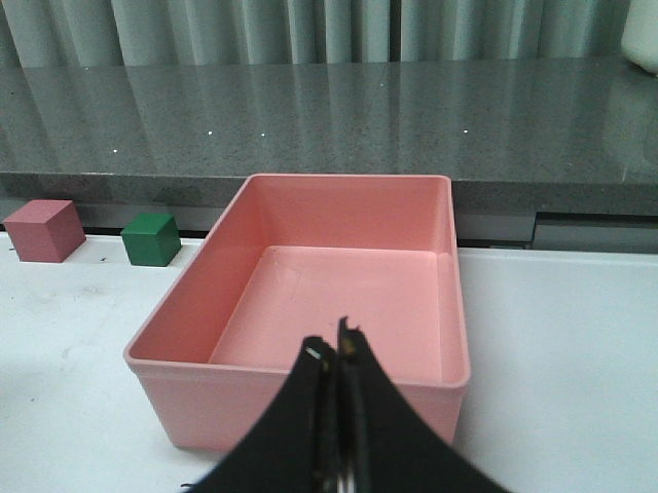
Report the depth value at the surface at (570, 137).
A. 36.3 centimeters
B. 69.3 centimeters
B.
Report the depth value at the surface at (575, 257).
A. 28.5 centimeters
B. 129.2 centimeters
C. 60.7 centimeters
C.
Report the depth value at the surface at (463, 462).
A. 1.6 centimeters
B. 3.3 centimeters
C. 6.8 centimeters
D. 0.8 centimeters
C.
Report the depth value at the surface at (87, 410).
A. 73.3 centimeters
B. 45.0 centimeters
B.
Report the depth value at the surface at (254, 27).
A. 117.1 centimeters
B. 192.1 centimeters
A.
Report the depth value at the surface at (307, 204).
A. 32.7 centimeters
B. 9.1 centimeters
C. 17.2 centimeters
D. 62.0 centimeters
D.
